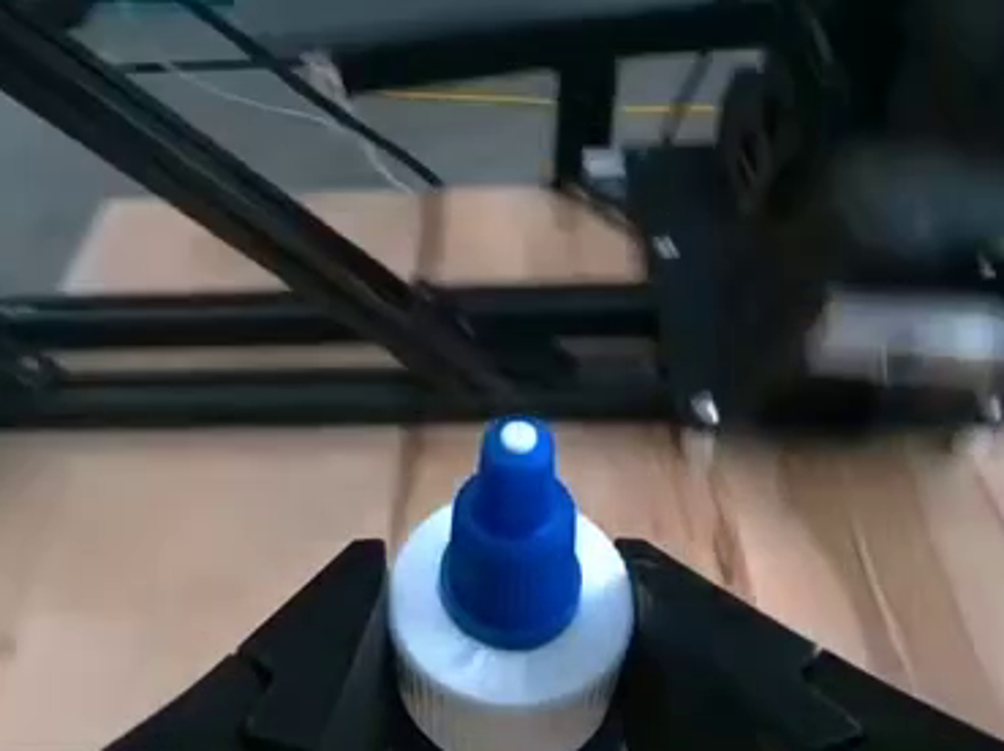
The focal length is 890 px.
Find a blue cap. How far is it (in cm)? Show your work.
Pixel: (510, 545)
Endpoints: (450, 534), (575, 534)
Size in pixels = 575 - 450 = 125 px
True size ~ 1.2 cm
Distance from the camera = focal length * true size / size in pixels = 890 * 1.2 / 125 = 8.5 cm
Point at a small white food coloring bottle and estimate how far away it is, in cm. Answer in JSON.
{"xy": [496, 746], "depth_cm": 9.2}
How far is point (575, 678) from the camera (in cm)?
8.9
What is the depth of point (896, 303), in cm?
14.6
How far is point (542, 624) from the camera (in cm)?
8.8
